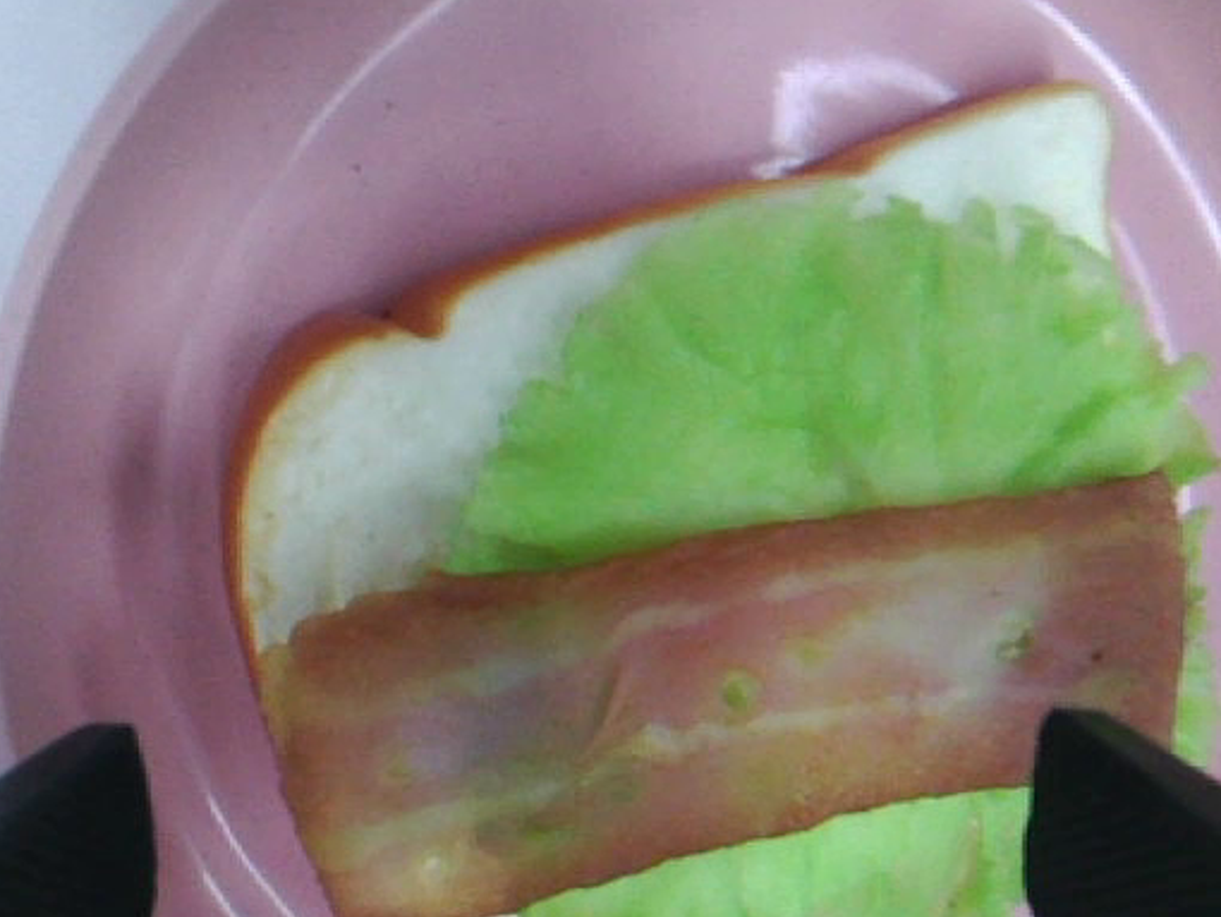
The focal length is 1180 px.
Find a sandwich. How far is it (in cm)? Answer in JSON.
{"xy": [681, 556], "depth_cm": 15.4}
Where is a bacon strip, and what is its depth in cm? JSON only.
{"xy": [501, 741], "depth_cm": 14.6}
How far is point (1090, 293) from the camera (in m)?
0.164
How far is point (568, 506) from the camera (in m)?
0.151
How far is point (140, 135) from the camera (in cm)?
13.6
